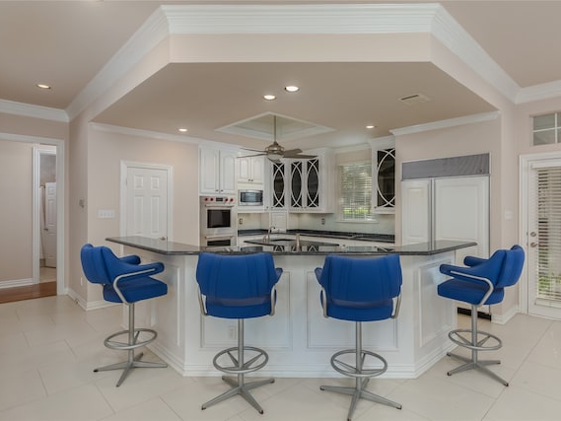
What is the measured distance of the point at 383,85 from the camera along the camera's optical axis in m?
2.90

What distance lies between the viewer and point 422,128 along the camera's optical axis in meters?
4.28

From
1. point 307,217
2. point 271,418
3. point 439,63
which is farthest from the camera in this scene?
point 307,217

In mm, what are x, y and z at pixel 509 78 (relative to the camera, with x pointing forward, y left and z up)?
(3555, -2572, 1485)

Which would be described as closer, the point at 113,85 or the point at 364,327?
the point at 364,327

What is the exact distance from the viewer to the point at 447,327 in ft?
9.79

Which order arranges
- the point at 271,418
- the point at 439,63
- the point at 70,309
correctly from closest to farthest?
the point at 271,418, the point at 439,63, the point at 70,309

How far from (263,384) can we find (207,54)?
8.21 ft

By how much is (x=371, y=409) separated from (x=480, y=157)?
10.3 feet

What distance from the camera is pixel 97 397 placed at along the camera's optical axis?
7.73 ft

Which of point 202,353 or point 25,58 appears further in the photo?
point 25,58

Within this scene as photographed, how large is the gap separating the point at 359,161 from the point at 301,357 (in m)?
4.03

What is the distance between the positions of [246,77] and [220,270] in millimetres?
1641

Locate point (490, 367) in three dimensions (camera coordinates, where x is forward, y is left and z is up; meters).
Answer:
(2.67, -1.77, -1.32)

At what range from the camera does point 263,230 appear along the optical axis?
6.87 meters

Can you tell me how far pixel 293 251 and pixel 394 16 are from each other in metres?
1.90

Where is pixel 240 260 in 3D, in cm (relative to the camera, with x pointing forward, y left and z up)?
(208, 26, -32)

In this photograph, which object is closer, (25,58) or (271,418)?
(271,418)

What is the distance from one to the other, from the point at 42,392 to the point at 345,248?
2.49 m

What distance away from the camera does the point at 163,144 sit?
16.5ft

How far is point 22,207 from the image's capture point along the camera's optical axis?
5698 millimetres

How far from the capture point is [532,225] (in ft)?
12.8

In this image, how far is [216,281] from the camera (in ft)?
6.93
